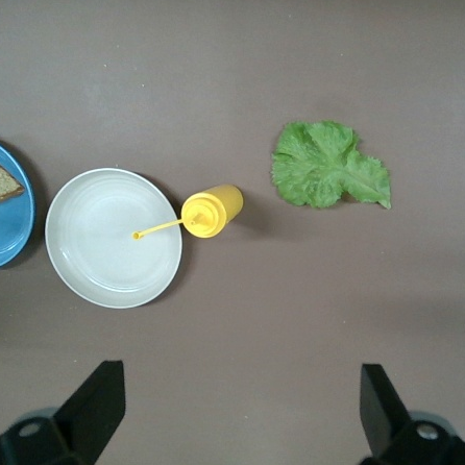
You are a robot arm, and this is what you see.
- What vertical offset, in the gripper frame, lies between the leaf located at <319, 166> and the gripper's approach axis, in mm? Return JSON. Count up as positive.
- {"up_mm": 94}
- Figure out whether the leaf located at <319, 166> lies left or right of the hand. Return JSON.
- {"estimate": "right"}
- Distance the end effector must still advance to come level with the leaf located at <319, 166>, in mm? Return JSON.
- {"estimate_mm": 375}
